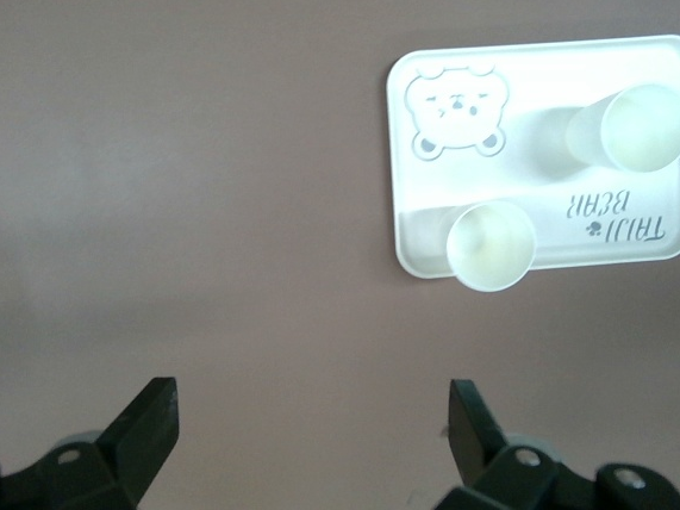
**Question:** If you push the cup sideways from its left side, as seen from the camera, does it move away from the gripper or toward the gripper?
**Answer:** away from the gripper

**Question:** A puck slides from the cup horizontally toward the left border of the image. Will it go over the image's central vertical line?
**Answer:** yes

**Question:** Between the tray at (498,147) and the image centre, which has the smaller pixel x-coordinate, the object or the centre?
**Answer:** the centre

